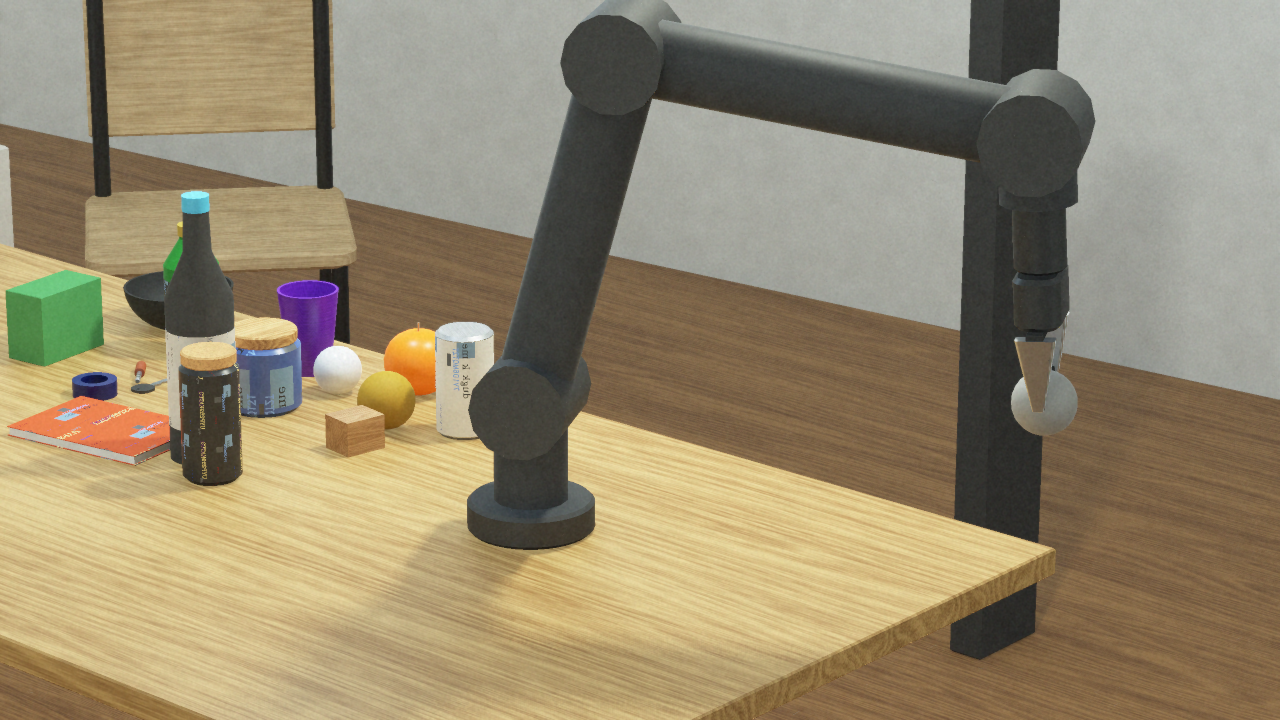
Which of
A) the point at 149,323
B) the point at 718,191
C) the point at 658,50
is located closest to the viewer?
the point at 658,50

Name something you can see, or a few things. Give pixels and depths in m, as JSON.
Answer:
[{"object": "ball", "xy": [337, 370], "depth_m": 4.157}, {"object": "jar", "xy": [210, 414], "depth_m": 3.860}]

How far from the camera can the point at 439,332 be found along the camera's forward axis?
13.179ft

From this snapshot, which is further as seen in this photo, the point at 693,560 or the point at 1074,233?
the point at 1074,233

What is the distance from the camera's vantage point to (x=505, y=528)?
3.71 m

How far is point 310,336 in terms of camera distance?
4228mm

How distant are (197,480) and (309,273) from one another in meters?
3.41

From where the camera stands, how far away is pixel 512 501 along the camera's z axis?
3726 mm

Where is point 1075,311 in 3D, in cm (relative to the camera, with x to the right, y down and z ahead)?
(82.4, -9.2, 675.6)

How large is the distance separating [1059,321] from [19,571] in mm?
1086

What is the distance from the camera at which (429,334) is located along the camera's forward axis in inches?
164.03

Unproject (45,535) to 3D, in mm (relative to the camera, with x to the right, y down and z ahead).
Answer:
(-624, 184, 3748)

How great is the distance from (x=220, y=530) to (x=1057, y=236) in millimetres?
937

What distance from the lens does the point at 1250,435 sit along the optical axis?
6348 mm

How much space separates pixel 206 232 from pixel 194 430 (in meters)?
0.22

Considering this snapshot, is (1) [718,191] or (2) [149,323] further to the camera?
(1) [718,191]

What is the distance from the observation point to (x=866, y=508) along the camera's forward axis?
3.83 meters

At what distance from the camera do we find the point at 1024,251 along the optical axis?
3530 millimetres
